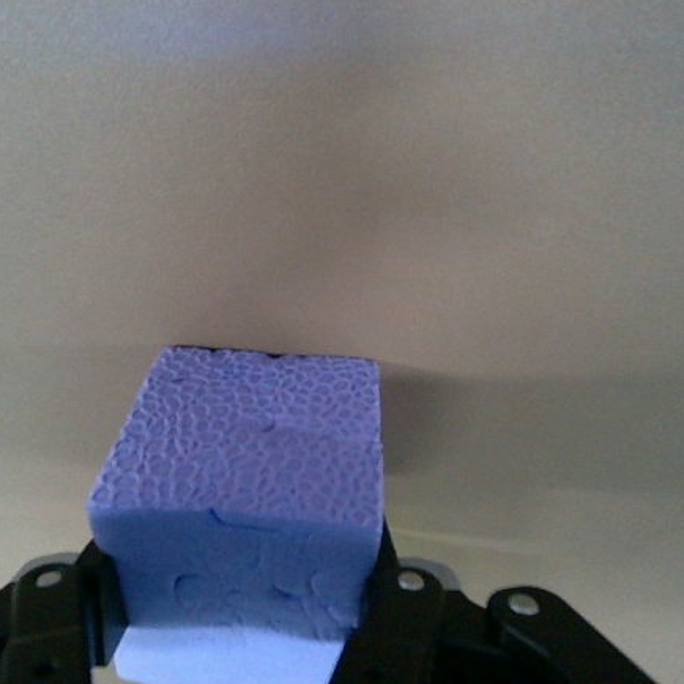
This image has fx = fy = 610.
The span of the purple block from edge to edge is 56 mm.
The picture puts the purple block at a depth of 118 mm.
